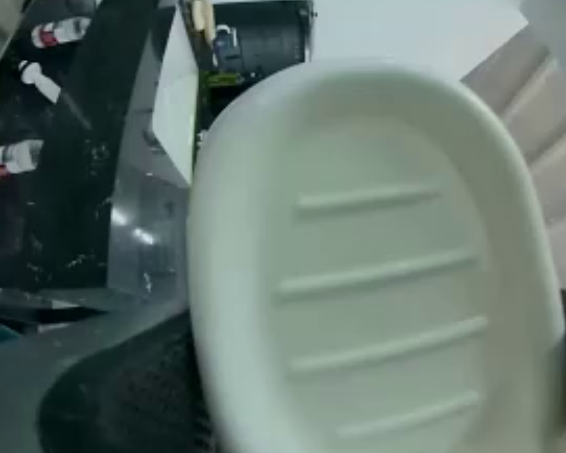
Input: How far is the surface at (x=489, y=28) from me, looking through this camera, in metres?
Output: about 2.232 metres
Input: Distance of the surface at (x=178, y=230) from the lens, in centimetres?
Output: about 74.2 centimetres
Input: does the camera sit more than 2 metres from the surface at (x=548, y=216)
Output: yes
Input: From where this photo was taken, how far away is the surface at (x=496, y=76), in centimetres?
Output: about 541.5 centimetres
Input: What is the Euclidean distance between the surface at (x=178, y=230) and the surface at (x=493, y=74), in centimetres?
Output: about 760.9 centimetres
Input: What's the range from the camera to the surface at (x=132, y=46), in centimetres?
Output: about 54.3 centimetres
